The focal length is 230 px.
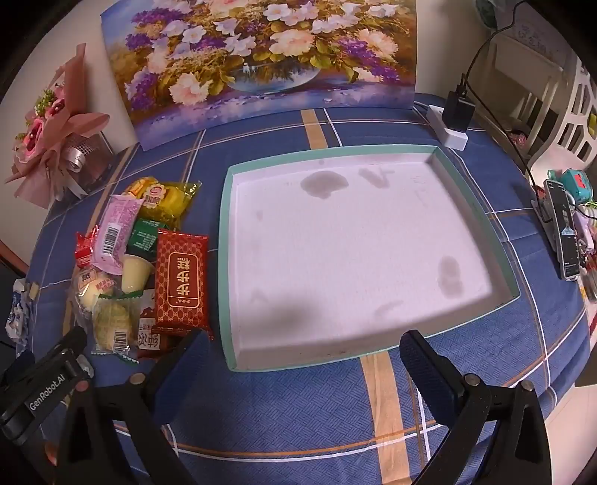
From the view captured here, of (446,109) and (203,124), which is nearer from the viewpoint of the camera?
(446,109)

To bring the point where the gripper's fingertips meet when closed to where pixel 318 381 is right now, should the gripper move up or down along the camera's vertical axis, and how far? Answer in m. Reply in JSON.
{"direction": "down", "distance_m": 0.064}

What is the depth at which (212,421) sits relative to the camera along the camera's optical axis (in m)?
0.161

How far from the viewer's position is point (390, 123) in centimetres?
33.5

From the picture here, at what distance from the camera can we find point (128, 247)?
23.1 centimetres

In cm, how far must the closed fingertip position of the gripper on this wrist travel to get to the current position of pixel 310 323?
7.1

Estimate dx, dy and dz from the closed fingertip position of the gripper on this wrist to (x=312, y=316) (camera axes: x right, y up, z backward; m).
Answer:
(0.008, -0.011, -0.071)

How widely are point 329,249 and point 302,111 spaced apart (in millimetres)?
307

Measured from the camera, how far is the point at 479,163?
0.284 metres

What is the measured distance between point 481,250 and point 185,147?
0.499m

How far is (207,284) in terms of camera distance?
222mm

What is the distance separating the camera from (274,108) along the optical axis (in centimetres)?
36.2

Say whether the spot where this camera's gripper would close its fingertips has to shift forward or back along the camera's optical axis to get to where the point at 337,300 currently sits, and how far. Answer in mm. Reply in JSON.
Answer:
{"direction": "forward", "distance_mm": 76}

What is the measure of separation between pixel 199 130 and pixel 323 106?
249 millimetres

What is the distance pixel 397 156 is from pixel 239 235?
0.767 feet

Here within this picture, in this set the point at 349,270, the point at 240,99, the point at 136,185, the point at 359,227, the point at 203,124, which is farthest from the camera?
the point at 203,124

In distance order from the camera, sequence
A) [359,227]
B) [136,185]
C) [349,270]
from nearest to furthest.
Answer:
[349,270] < [359,227] < [136,185]

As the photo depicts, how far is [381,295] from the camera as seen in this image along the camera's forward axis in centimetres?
20.3

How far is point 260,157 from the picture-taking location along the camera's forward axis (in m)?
0.307

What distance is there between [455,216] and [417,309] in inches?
5.41

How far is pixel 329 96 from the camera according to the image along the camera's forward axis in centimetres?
34.8

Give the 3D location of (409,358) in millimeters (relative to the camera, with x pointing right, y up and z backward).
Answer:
(49, -44, -90)

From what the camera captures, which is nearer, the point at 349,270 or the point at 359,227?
the point at 349,270

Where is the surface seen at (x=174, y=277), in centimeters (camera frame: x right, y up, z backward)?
(-12.5, -1.5, -19.9)

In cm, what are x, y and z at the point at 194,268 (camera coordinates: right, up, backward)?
(-11.0, -0.6, -21.6)

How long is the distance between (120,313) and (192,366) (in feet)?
0.540

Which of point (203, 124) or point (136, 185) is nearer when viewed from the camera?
point (136, 185)
